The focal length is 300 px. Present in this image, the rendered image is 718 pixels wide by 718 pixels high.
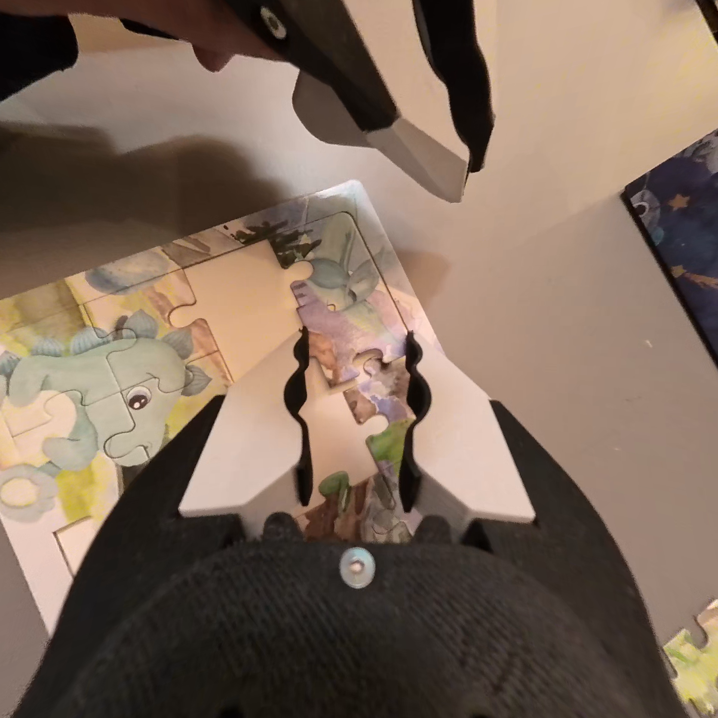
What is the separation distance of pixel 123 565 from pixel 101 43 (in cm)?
24.8

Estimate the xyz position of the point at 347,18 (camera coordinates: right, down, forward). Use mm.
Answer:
(-3, -76, 68)

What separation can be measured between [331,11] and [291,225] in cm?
10.4

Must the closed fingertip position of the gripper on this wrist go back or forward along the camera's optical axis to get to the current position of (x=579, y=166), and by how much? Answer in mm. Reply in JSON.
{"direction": "forward", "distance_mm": 43}

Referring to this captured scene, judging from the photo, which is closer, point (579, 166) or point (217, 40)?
point (217, 40)

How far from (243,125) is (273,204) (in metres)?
0.05

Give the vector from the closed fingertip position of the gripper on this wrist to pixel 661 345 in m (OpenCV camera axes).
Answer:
(0.190, 0.006, 0.037)

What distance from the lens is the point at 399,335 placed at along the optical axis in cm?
16.6

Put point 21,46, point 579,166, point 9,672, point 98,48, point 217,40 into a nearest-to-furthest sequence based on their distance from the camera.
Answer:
point 217,40
point 21,46
point 9,672
point 98,48
point 579,166

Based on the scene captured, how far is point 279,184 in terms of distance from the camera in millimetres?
165

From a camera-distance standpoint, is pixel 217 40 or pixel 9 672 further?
pixel 9 672

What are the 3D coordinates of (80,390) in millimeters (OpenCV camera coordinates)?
(-130, 15, 141)

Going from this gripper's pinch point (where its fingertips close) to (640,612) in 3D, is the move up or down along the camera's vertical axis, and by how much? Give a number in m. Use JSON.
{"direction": "down", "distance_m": 0.055}

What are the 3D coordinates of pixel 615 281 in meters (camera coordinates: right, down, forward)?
(0.162, -0.049, 0.190)

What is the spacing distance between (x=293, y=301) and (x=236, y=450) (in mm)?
100

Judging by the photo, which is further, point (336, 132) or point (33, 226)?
point (33, 226)

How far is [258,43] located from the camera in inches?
3.07

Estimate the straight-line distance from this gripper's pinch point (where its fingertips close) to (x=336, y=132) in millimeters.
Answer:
82

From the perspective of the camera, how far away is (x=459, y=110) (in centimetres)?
11.7

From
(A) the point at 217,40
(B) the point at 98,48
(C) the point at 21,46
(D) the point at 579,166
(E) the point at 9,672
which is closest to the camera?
(A) the point at 217,40

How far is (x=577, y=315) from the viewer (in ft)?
0.60

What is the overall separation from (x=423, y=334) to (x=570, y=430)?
0.338 ft

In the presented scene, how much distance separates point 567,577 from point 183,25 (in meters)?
0.14

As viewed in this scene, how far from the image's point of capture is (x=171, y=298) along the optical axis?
0.15 m

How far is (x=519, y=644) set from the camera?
4.2cm

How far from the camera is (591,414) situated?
0.18 metres

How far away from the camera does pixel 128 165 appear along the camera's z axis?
15.5 centimetres
